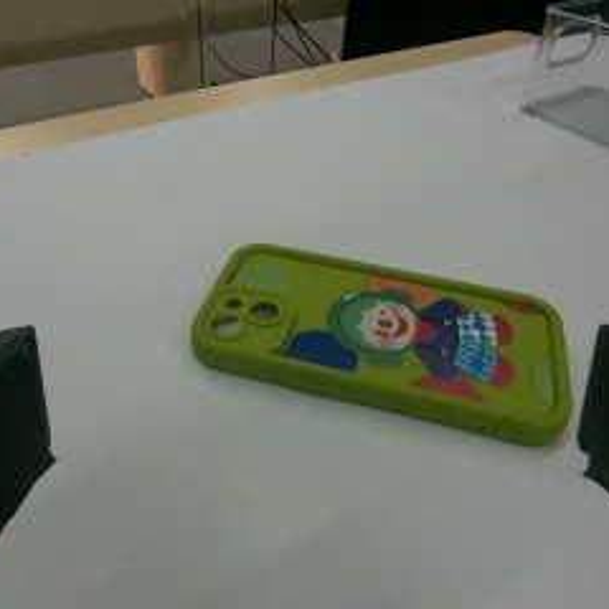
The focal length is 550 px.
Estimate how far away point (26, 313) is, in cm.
25.0
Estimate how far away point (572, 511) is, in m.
0.188
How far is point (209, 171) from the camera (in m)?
0.352
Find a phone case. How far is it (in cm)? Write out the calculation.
Pixel: (435, 348)
Edges: (211, 293), (566, 380)
Span in the image = sqrt((566 - 211)**2 + (380 - 293)**2) = 366 px
True span ~ 15.0 cm
Depth = focal length * true span / span in the image = 550 * 15.0 / 366 = 22.5 cm
